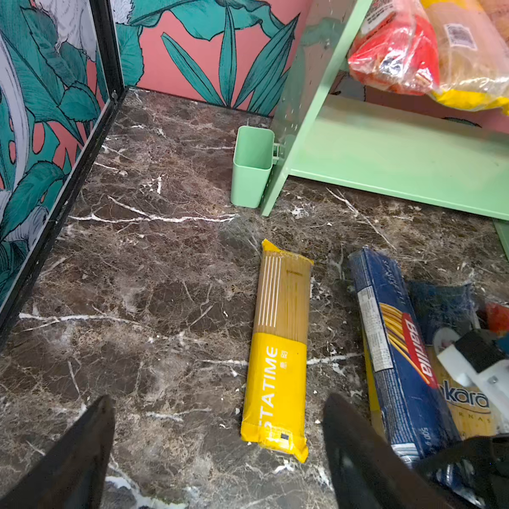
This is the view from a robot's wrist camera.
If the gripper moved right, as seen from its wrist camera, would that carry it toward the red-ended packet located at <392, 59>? yes
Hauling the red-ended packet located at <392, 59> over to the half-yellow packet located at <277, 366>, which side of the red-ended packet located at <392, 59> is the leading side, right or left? left
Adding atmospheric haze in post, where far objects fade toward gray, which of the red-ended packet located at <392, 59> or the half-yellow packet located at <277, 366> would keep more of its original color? the red-ended packet
